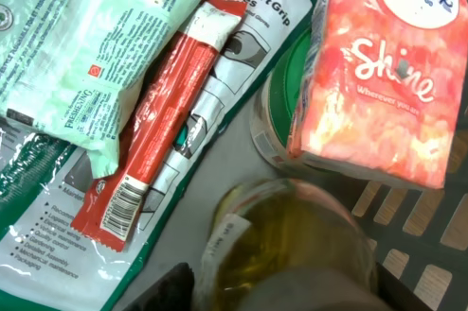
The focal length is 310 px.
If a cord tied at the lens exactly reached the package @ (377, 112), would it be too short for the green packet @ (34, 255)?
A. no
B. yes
B
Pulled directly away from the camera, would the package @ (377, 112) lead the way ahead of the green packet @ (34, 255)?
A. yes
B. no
B
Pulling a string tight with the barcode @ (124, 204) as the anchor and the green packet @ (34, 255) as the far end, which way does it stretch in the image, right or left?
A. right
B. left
B
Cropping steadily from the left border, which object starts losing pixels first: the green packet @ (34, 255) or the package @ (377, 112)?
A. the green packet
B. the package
A
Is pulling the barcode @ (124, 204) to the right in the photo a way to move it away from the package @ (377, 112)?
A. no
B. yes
A
